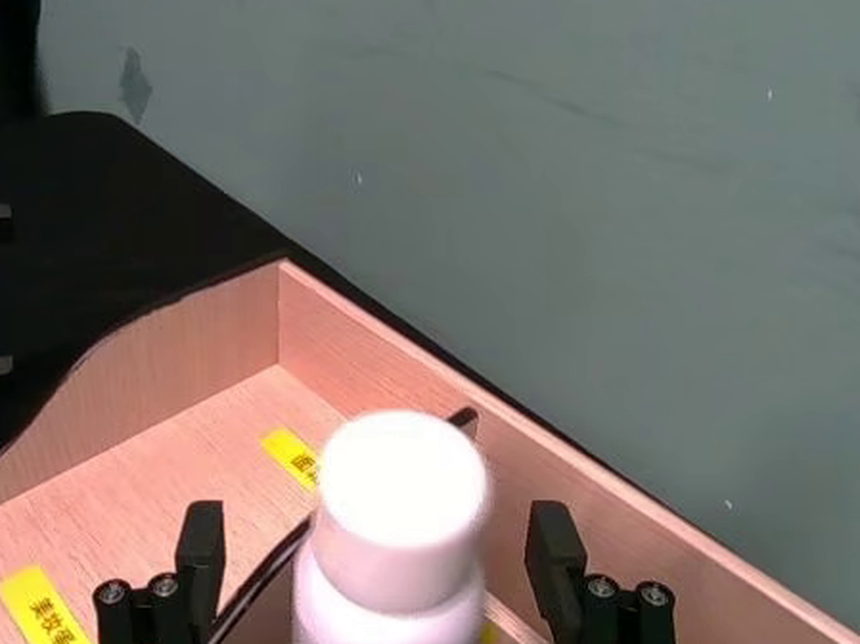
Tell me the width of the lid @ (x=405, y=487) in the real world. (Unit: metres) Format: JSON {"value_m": 0.032}
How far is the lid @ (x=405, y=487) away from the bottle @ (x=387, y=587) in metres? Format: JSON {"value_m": 0.019}
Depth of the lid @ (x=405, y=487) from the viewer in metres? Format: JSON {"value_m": 0.149}
